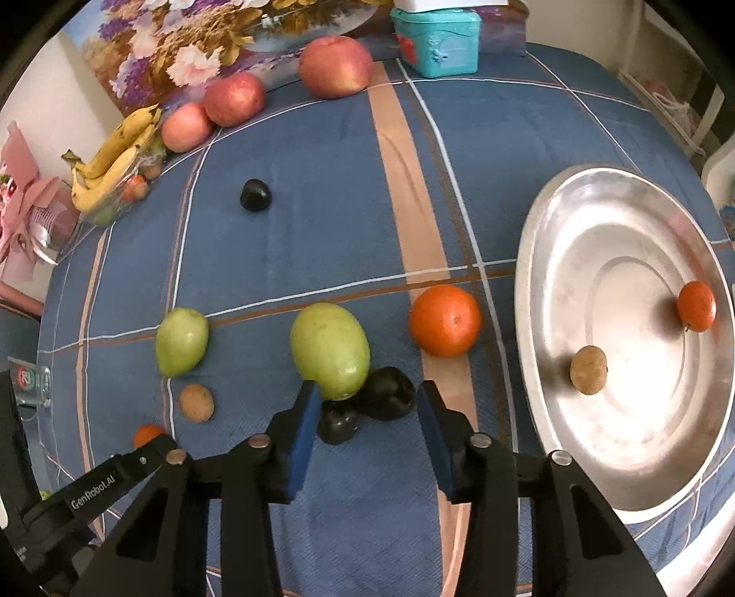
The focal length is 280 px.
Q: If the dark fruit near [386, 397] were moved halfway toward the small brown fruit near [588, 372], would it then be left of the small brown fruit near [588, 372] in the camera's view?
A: Yes.
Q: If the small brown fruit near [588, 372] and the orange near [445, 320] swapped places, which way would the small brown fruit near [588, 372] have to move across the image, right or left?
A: Left.
